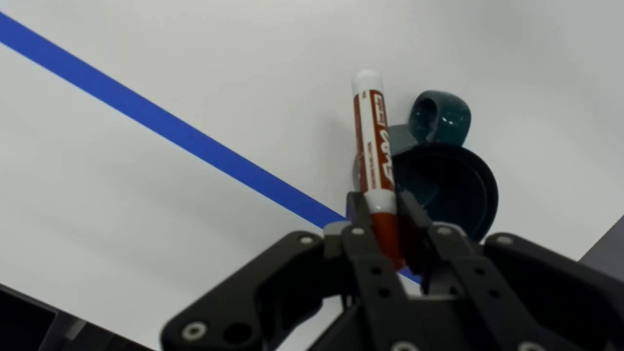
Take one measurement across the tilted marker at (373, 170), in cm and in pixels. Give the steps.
Real size ≈ 1.6 cm
Edge pixels: (359, 172), (392, 168)
Apparent size = √((392 - 359)² + (172 - 168)²) = 33 px
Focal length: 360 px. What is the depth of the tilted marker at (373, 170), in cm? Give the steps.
Depth = focal length · real size / apparent size = 360 · 1.6 / 33 = 17.5 cm
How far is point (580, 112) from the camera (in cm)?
33.4
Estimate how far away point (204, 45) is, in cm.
30.6
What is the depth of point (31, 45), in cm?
30.3
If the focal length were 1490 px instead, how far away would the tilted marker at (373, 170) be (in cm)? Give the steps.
Depth = focal length · real size / apparent size = 1490 · 1.6 / 33 = 72.2 cm
